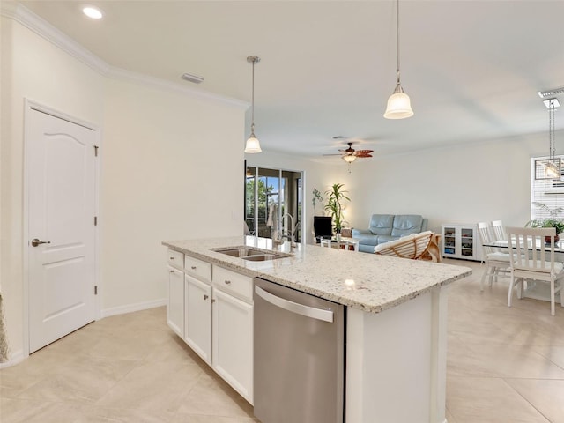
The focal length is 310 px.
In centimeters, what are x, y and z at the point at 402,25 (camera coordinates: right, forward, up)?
(97, 252, 150)

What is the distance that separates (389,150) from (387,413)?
24.2 ft

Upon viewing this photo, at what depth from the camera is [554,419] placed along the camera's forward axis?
5.95ft

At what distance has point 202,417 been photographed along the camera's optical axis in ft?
5.94

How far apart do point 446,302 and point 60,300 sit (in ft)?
10.3

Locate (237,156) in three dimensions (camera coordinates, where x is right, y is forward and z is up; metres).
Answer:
(-0.62, 4.38, 0.77)

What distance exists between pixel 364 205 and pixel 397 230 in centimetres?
158

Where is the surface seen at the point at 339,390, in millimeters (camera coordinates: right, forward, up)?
(235, 1273, -730)

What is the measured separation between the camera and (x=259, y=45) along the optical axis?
9.34 ft

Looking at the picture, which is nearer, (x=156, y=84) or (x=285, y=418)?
(x=285, y=418)

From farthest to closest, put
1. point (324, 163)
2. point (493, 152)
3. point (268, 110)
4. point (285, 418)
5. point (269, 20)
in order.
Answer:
point (324, 163), point (493, 152), point (268, 110), point (269, 20), point (285, 418)

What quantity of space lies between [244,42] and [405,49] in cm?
149

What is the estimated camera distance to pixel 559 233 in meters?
4.34

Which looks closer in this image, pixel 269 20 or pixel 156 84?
pixel 269 20

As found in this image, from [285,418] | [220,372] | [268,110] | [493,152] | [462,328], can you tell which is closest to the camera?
[285,418]

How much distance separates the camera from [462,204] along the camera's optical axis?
7.25 meters

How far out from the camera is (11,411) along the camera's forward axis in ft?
6.09

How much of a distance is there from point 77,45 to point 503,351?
4.65m

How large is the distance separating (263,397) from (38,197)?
242 cm

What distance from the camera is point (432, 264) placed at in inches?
73.9

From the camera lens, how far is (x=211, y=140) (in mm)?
4137

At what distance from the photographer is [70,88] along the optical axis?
115 inches

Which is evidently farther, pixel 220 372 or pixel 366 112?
pixel 366 112
